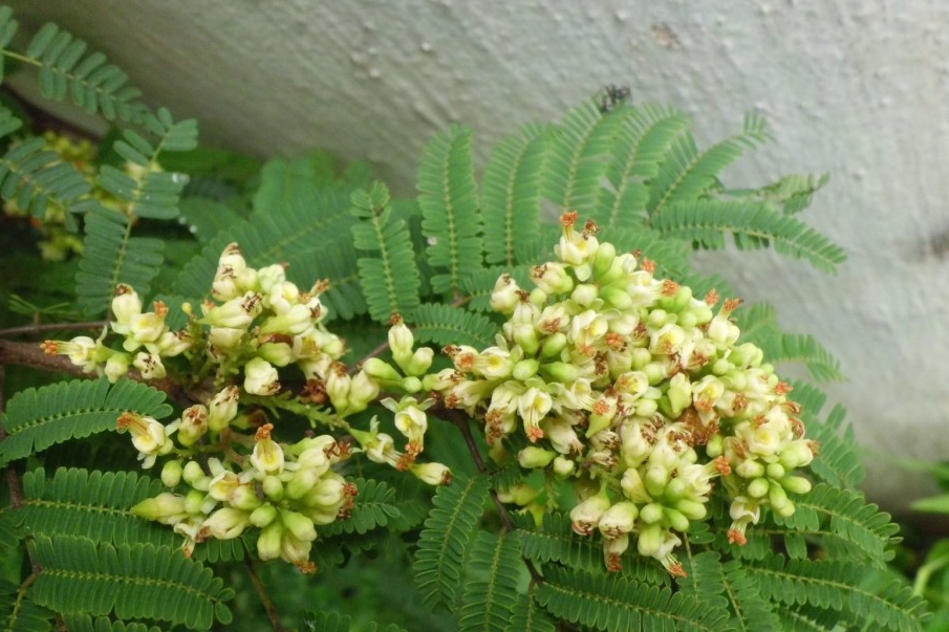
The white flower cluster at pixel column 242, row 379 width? About 5.3 centimetres.
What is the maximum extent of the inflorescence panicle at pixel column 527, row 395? About 14.1 centimetres.
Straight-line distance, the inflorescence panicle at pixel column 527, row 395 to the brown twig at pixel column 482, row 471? About 2.7 centimetres.
